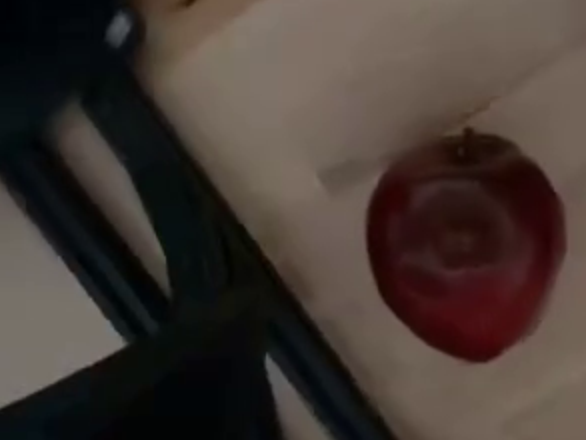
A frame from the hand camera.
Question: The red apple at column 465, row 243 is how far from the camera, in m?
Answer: 0.256 meters.

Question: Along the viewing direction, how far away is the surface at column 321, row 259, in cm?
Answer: 32.1 centimeters.

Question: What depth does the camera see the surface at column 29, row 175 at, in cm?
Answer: 33.7 centimeters.

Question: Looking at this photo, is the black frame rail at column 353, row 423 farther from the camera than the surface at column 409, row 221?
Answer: Yep.

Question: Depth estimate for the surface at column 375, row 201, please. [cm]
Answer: 27.3 centimeters.

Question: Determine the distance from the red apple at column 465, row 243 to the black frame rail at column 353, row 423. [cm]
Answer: 12.6 centimeters.

